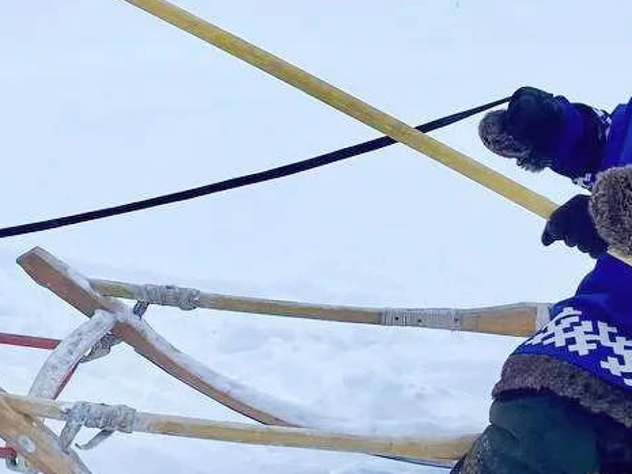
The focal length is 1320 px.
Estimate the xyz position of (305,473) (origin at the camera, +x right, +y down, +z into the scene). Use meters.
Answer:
(-0.03, 0.66, 3.72)

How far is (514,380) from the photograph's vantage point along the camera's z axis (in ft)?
9.19

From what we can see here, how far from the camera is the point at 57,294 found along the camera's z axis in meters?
3.77

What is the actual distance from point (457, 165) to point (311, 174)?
3847mm

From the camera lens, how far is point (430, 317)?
3599 mm

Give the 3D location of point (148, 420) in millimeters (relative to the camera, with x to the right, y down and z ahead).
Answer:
(-367, 403, 2938)

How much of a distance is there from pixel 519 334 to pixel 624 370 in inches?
35.7

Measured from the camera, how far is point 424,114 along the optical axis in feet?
22.7

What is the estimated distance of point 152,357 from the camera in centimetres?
370

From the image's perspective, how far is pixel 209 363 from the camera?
4.37 metres

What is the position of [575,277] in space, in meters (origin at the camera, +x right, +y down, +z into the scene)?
(1.01, 0.16, 5.10)

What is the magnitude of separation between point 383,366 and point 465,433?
128 centimetres

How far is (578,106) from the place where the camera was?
314 cm

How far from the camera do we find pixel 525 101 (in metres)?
2.98

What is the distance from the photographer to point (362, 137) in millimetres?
6744
